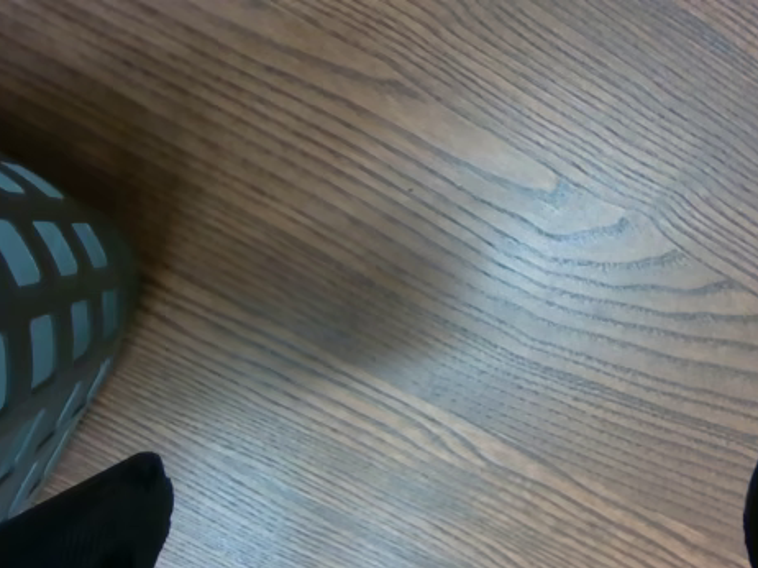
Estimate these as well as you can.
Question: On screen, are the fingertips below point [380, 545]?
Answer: No.

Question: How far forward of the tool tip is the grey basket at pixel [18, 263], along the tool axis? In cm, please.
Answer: Approx. 5.5 centimetres.

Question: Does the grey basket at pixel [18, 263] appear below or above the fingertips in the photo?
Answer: Above.

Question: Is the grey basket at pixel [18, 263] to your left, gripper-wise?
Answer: Yes.

